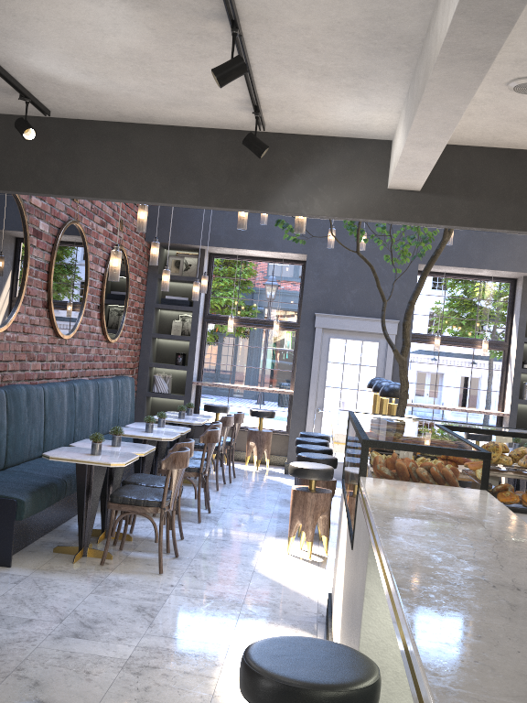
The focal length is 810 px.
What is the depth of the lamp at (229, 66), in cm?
345.2
